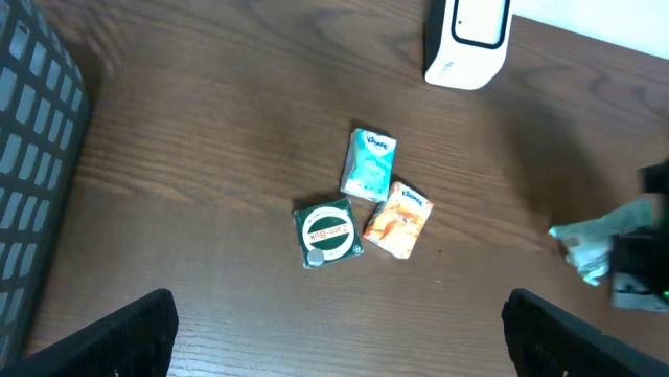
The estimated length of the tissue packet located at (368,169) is 8 centimeters.
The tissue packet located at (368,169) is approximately 5 centimeters in width.
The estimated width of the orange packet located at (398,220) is 5 centimeters.
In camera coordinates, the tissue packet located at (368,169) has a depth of 38 centimeters.
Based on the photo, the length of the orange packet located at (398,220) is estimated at 8 centimeters.
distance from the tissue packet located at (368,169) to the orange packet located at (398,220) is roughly 7 centimeters
